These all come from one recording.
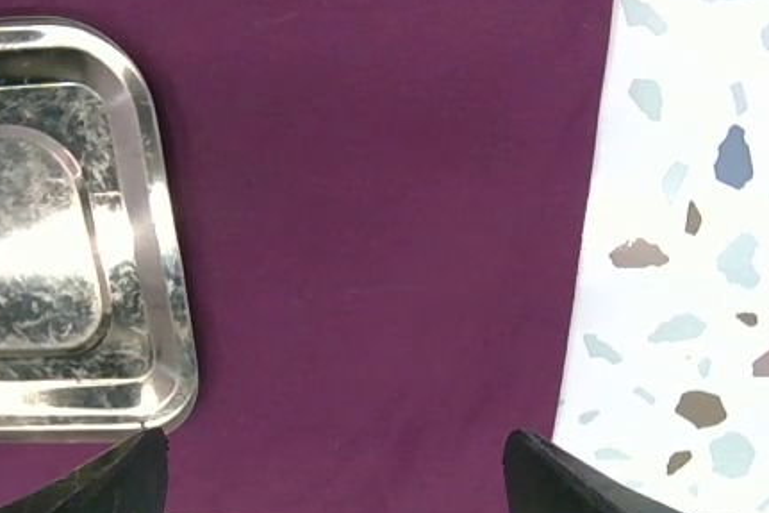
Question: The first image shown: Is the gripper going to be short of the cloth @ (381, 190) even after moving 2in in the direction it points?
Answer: Yes

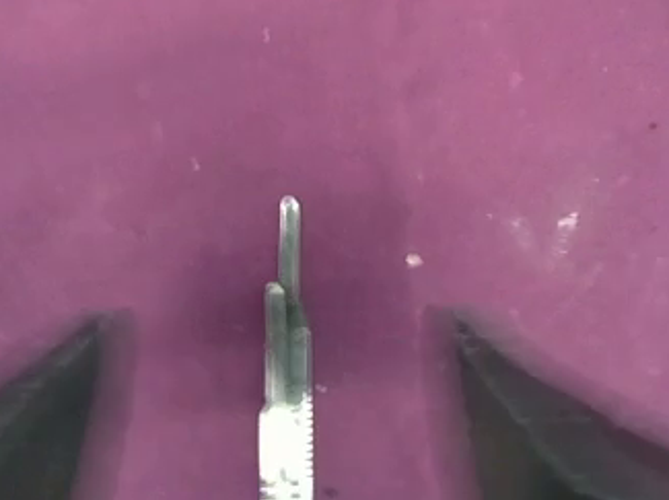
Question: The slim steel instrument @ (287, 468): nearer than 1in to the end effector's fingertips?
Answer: No

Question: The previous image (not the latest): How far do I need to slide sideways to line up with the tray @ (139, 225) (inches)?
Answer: 2.9 left

